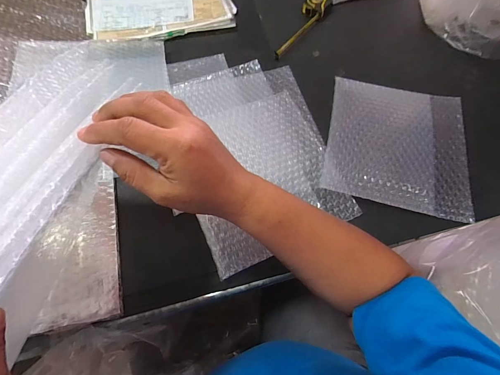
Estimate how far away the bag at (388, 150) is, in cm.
48.6
